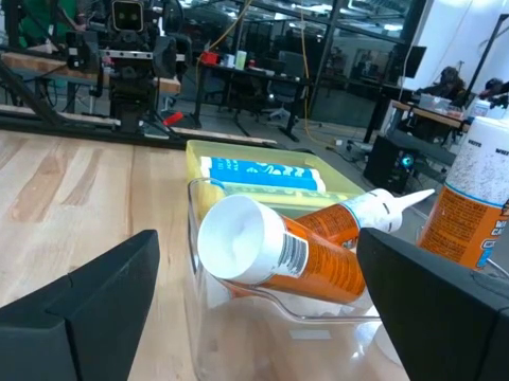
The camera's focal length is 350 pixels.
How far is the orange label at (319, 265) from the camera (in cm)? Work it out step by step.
Real size ~ 3.9 cm
Opposite edges: (310, 296), (327, 241)
Size in pixels = sqrt((327 - 310)**2 + (296 - 241)**2) = 58 px
Distance = focal length * real size / size in pixels = 350 * 3.9 / 58 = 23.5 cm
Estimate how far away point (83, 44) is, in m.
0.502
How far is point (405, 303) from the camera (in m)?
0.083
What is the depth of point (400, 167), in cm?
327.6
